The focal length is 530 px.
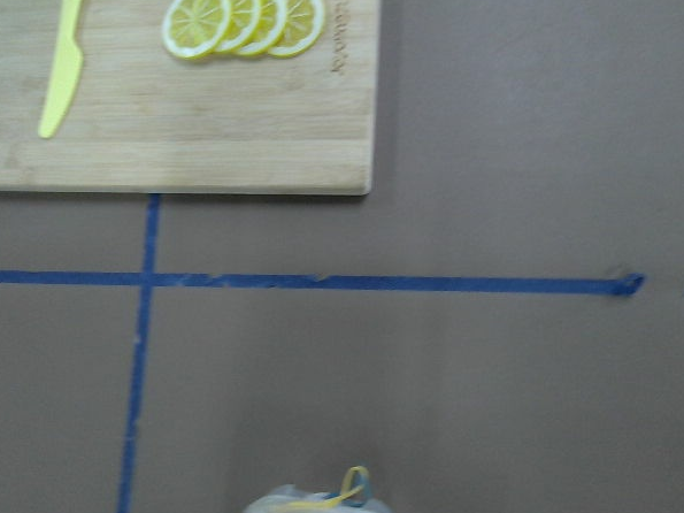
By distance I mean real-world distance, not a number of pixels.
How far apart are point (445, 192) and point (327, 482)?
21.9 cm

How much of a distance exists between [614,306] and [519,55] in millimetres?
191

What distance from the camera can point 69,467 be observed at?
392 mm

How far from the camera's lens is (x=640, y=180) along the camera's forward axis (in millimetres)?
364

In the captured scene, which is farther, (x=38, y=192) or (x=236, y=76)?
(x=38, y=192)

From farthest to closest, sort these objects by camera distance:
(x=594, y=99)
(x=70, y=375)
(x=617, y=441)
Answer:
(x=70, y=375) > (x=594, y=99) > (x=617, y=441)

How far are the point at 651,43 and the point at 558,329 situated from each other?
21.6 cm

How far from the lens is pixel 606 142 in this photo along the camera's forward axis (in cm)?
37.1

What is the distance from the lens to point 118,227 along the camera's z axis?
414mm

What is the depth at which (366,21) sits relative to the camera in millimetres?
395

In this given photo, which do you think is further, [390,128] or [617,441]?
[390,128]

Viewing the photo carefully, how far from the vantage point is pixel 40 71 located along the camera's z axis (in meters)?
0.424

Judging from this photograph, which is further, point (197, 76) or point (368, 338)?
point (197, 76)

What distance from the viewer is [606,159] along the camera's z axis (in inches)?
14.54

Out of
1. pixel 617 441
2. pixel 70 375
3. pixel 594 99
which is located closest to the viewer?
pixel 617 441

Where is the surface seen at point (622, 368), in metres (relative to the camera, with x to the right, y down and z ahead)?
(0.184, 0.074, 0.349)

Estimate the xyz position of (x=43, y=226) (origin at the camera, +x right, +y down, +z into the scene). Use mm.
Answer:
(-238, -24, 423)

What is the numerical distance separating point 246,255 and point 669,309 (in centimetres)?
29.3

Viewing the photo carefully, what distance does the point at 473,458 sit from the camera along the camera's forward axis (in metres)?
0.354

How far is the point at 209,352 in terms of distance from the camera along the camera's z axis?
0.390 meters

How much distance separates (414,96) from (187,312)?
233 millimetres

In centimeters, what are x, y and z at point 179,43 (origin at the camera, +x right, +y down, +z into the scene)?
(-12.5, -16.4, 40.8)
